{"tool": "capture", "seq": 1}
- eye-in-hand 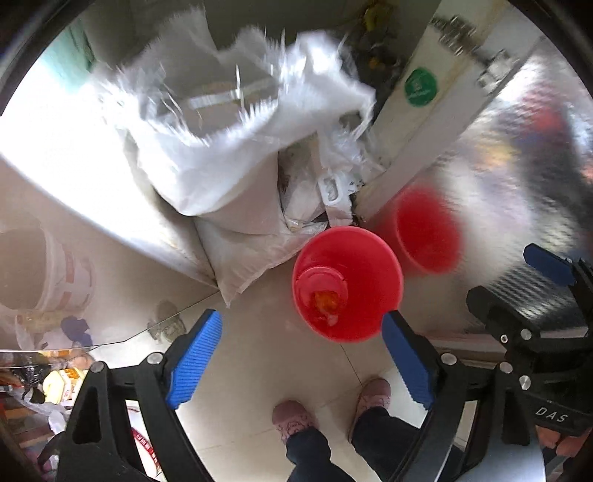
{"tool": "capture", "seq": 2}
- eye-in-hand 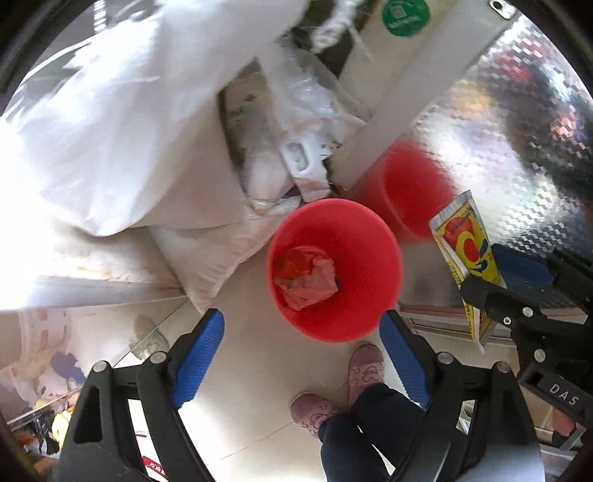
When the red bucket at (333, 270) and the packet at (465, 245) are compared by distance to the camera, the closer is the packet.
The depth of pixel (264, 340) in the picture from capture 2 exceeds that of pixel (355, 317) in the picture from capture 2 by 5.2 inches.
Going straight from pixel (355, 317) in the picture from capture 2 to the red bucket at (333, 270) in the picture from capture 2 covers 5.7 inches.
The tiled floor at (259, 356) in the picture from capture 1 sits 22.2 inches from the camera.
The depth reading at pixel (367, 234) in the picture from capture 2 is 15.3 inches.
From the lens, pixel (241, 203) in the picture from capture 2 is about 15.3 inches away.
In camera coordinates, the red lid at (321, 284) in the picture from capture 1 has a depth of 22.6 inches.
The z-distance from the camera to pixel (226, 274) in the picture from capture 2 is 16.0 inches.
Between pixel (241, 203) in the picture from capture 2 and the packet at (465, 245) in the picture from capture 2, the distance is 13.9 inches.
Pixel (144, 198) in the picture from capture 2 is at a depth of 5.2 inches.
